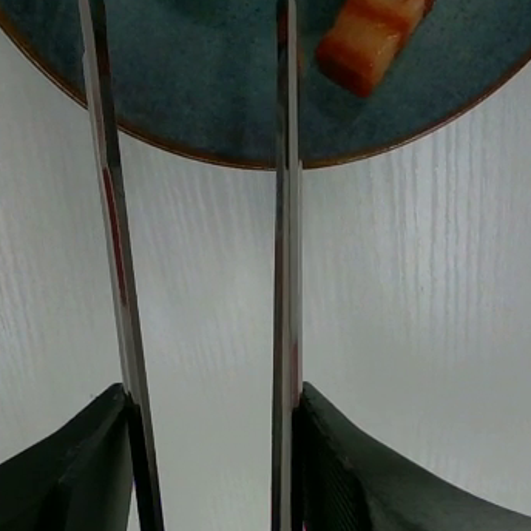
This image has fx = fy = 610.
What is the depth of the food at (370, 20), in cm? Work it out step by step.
Physical span ≈ 2.1 cm
Opposite edges: (345, 3), (403, 43)
Span in the image = sqrt((403 - 345)^2 + (43 - 3)^2) = 70 px
Distance from the camera = focal length * physical span / span in the image = 610 * 2.1 / 70 = 18.3 cm
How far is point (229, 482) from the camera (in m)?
0.28
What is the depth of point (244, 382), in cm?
25.7
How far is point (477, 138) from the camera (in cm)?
22.0
